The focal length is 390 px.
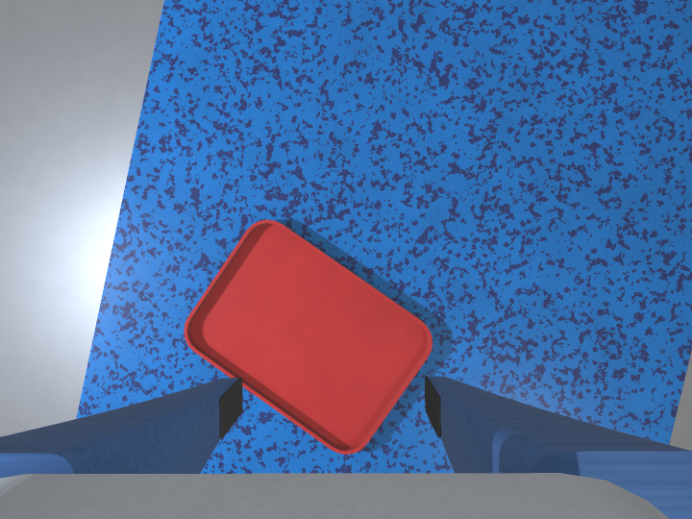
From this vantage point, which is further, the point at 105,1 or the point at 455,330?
the point at 105,1

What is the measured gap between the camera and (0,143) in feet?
3.446

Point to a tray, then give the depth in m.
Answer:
(308, 336), 0.345 m

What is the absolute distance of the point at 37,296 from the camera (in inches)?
41.24

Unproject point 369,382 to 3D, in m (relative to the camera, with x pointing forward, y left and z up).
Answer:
(0.342, -0.021, -0.107)

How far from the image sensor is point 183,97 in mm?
352

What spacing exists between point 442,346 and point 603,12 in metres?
0.317

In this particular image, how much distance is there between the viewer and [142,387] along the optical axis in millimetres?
356

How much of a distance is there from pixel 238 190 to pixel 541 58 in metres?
0.287

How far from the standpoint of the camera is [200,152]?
35.2cm

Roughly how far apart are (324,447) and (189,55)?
0.371 m

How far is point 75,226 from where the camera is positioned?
1041 mm

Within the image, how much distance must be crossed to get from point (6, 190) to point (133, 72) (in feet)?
1.536

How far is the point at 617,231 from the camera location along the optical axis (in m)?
0.334

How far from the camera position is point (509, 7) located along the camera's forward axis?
337mm

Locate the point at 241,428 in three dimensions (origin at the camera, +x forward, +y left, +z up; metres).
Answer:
(0.351, 0.094, -0.152)

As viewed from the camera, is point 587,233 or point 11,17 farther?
point 11,17

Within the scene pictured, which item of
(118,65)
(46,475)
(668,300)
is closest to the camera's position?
(46,475)
